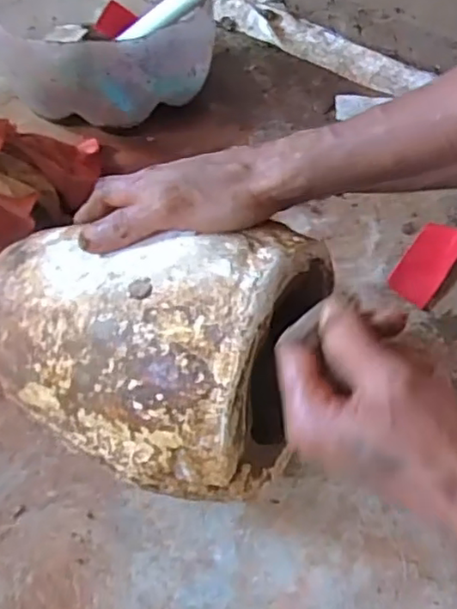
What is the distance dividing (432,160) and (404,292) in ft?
0.779

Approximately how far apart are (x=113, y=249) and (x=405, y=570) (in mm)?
288

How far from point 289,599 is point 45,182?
37.6 centimetres

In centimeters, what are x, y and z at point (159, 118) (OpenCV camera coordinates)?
(-7.8, -21.6, 68.5)

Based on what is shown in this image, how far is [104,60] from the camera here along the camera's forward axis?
573mm

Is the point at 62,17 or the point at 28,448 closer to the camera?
the point at 28,448

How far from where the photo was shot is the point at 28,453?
0.491 m

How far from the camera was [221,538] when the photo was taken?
45.2cm

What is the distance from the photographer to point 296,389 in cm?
31.3

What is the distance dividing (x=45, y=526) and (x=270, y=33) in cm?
63.2

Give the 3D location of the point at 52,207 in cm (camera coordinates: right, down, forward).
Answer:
(-15.2, -9.1, 55.4)

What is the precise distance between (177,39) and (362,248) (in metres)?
0.282

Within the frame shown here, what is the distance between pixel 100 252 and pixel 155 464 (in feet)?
0.427

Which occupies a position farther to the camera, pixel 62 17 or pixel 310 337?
pixel 62 17

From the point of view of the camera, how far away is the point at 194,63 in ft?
2.068

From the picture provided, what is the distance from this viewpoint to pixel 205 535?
455 mm

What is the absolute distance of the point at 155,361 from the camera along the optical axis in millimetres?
343

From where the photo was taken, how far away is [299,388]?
0.312 metres

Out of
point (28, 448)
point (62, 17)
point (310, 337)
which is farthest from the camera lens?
point (62, 17)

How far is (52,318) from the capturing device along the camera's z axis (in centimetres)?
38.8

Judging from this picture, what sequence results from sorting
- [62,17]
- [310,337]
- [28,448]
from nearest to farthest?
[310,337]
[28,448]
[62,17]

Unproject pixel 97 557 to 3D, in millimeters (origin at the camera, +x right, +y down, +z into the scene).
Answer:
(-81, 160, 452)
